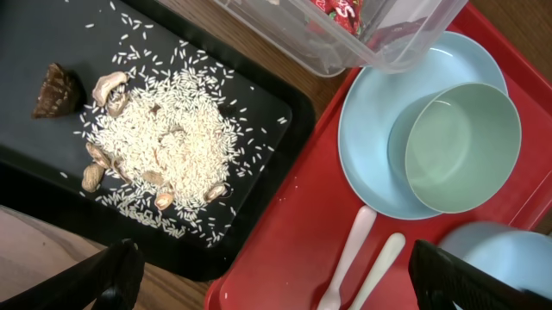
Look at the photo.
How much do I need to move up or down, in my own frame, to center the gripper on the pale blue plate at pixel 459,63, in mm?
34 up

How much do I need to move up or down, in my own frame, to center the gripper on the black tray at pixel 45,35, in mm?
61 up

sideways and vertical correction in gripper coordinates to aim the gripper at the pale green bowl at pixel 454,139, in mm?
191 right, then 42 down

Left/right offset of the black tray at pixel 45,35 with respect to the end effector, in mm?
182 left

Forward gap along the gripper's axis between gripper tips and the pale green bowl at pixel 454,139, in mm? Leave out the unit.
204

